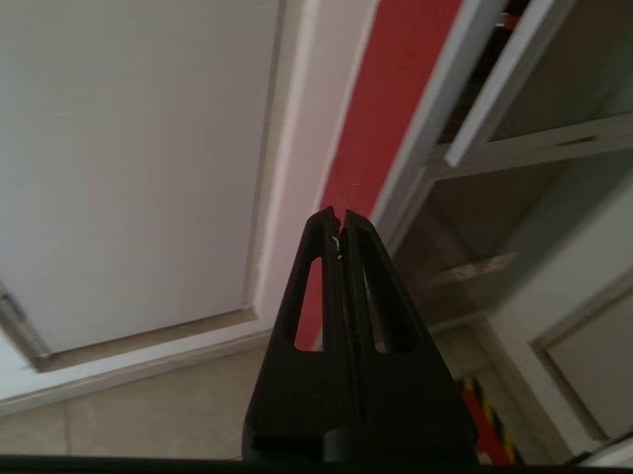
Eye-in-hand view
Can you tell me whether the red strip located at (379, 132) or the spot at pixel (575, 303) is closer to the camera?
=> The red strip located at (379, 132)
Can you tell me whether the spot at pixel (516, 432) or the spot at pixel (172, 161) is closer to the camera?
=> The spot at pixel (172, 161)
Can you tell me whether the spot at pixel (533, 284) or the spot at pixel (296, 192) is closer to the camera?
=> The spot at pixel (296, 192)
